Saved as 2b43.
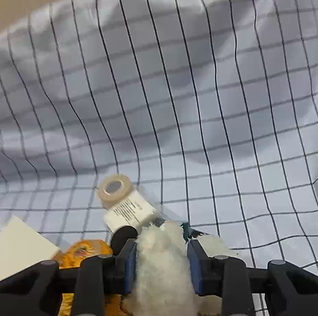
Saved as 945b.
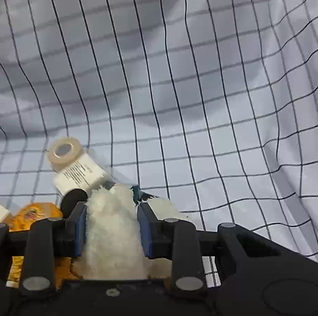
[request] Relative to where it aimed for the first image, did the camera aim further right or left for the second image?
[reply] Right
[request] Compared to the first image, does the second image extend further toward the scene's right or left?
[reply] Right
